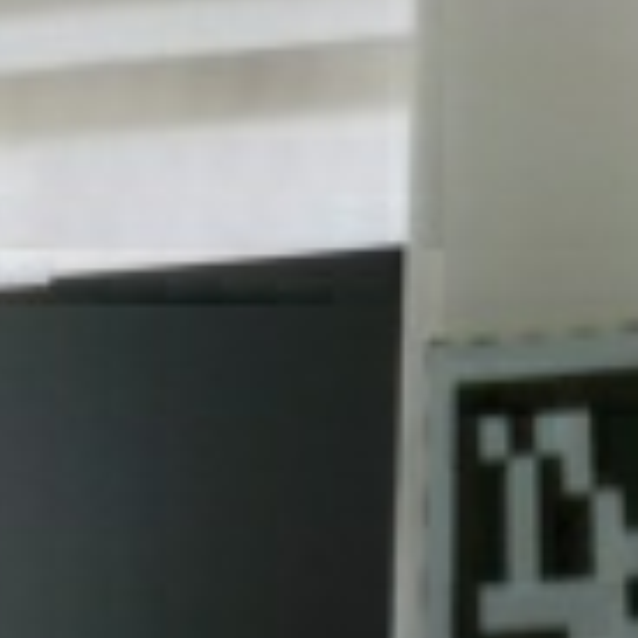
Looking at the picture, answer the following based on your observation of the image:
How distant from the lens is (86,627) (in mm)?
339

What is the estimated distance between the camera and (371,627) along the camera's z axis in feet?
1.081

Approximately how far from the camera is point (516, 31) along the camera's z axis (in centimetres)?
9.6

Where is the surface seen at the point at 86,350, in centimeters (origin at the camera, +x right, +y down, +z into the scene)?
(-5.6, 0.5, 28.2)

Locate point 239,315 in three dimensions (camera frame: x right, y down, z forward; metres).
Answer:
(-0.019, 0.000, 0.271)

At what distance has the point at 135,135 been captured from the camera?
0.205 meters

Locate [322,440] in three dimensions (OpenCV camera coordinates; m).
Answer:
(0.001, 0.018, 0.290)

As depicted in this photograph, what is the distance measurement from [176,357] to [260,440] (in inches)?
1.03

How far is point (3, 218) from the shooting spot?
21.7 centimetres

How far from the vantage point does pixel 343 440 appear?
0.290m

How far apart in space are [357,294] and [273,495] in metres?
0.053

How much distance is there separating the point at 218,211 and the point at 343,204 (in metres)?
0.023

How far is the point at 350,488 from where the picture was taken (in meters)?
0.299

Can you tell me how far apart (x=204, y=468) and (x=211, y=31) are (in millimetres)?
119

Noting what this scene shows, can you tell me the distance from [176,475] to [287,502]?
29 millimetres

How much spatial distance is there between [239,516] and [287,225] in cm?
10.7

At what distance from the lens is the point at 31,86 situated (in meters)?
0.210

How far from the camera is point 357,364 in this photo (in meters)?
0.275
